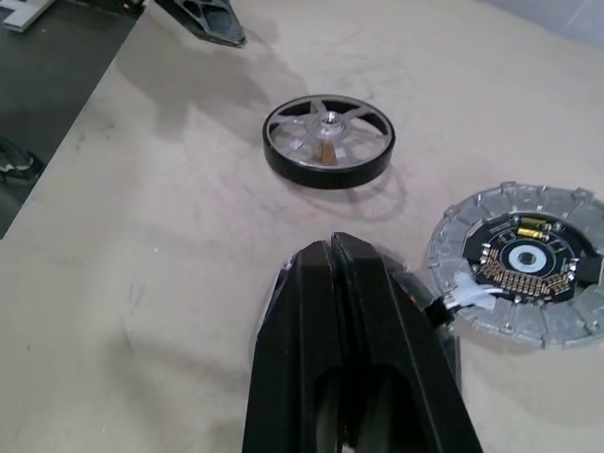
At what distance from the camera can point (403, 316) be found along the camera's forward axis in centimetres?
6.4

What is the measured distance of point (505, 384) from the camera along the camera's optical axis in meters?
0.19

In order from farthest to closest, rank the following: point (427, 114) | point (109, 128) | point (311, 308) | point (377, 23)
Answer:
point (377, 23)
point (427, 114)
point (109, 128)
point (311, 308)

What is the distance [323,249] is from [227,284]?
0.334 ft

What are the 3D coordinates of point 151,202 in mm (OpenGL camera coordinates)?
(-77, 12, -194)

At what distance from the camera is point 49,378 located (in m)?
0.14

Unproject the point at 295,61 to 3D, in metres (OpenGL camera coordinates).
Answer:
(-0.002, 0.141, -0.318)

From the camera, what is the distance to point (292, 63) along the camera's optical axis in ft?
1.03

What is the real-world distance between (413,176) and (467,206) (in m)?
0.07

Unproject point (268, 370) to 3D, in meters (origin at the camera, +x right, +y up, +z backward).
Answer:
(-0.005, -0.023, -0.060)

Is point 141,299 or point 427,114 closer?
point 141,299

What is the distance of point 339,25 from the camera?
372 millimetres

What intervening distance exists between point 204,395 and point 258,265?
2.57 inches

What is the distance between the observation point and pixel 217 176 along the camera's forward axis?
0.22 m

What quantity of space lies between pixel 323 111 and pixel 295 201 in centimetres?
6.6

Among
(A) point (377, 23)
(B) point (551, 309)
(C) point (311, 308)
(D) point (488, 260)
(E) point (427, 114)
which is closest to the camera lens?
(C) point (311, 308)

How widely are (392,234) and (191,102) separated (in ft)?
0.52

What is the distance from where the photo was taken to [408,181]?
26.7 cm

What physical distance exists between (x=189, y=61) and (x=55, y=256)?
177 mm

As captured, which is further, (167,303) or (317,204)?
(317,204)

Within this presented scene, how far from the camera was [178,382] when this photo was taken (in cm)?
14.9

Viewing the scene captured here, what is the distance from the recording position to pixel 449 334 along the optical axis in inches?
6.73
